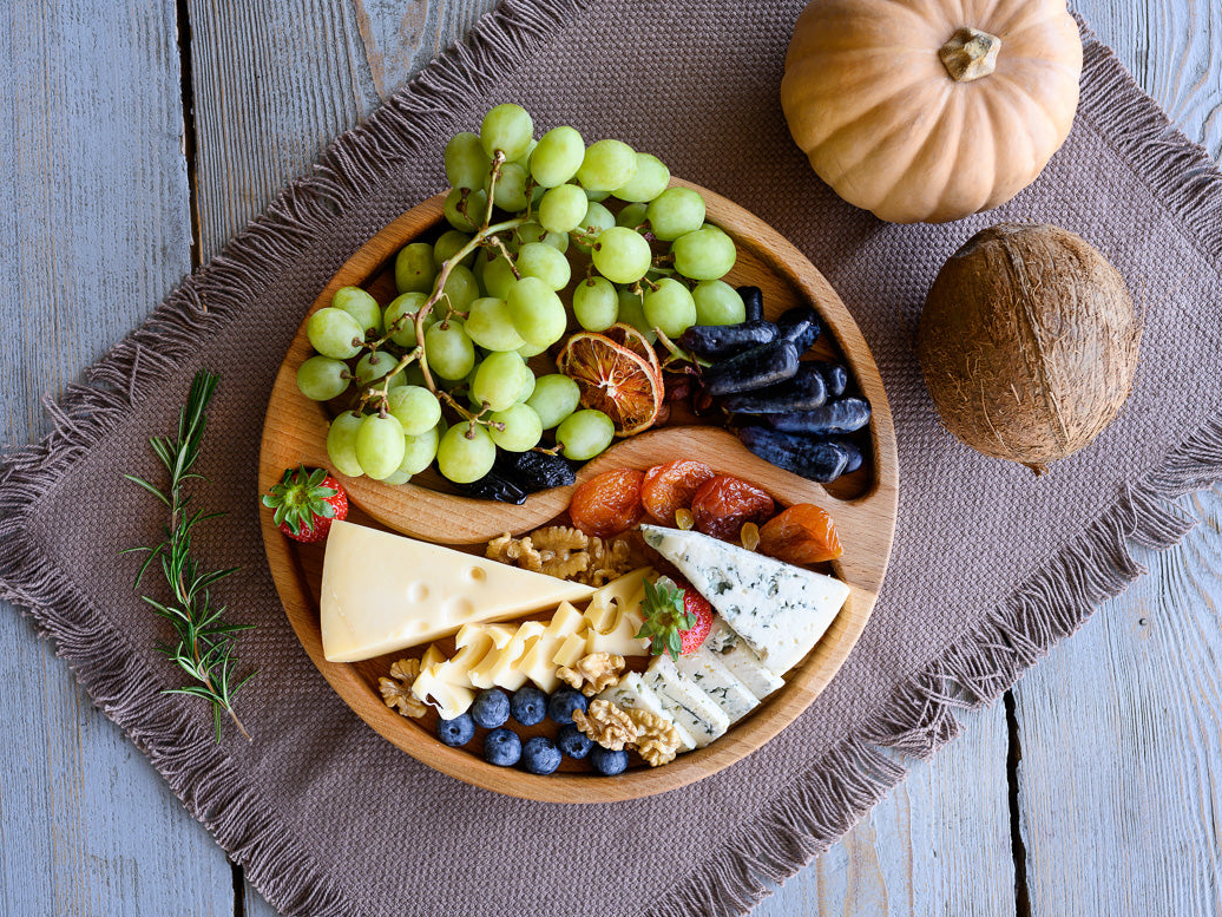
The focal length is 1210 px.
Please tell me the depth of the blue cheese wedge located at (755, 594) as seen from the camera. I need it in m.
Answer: approx. 0.551 m
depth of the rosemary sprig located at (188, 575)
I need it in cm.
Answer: approx. 59.4 cm
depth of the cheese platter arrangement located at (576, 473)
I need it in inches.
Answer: approx. 22.3 in
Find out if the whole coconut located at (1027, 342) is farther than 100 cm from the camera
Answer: no
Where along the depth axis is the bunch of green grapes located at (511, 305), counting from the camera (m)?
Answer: approx. 0.507 m
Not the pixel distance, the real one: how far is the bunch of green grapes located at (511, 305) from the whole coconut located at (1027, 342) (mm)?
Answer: approx. 225 mm
